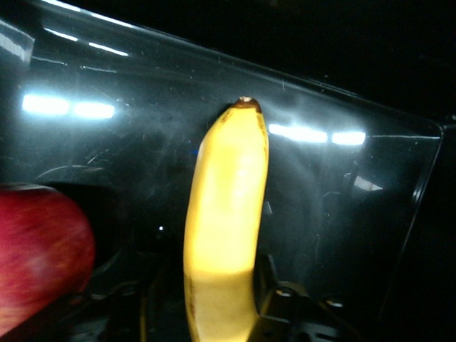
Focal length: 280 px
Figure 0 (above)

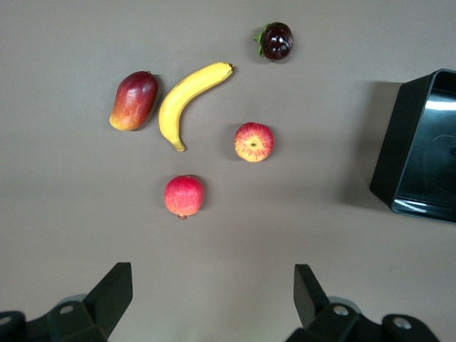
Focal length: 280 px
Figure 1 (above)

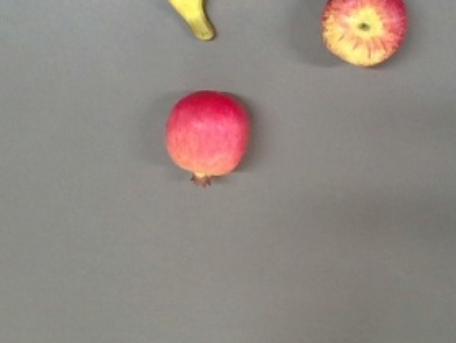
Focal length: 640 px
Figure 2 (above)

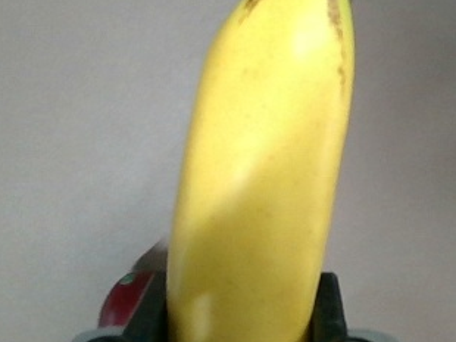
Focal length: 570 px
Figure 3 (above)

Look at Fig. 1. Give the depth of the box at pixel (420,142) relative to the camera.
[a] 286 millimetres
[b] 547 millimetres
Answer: b
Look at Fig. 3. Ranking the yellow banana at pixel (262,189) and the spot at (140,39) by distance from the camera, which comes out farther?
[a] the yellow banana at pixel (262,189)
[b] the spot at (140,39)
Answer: b
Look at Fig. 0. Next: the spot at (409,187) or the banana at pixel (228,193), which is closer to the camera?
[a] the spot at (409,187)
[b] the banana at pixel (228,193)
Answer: b
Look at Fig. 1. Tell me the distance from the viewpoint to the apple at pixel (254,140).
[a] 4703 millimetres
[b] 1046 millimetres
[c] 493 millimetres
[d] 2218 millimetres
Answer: c
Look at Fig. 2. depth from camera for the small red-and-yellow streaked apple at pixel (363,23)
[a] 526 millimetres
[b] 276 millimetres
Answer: a
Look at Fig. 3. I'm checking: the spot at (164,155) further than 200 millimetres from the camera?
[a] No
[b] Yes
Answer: b
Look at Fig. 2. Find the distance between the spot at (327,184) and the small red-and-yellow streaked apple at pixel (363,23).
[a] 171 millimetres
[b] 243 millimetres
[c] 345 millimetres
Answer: a
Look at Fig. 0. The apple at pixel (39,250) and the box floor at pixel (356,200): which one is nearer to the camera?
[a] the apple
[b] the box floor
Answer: a
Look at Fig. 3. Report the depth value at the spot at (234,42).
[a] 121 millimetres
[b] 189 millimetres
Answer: a
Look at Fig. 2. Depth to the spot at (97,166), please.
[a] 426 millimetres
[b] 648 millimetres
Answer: b
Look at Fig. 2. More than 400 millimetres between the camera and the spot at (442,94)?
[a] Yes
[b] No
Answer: a
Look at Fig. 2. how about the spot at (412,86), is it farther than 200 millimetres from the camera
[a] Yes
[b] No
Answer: a
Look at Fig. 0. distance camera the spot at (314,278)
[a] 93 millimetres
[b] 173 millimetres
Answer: b
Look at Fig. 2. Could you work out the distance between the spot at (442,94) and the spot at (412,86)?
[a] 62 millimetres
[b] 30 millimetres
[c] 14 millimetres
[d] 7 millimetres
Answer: b
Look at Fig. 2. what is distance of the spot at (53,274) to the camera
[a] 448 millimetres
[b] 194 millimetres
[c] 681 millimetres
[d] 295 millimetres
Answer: c
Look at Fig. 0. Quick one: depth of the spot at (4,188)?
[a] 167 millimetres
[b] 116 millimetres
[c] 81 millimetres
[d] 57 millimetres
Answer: b
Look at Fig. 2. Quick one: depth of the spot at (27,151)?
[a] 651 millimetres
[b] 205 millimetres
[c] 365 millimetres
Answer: a
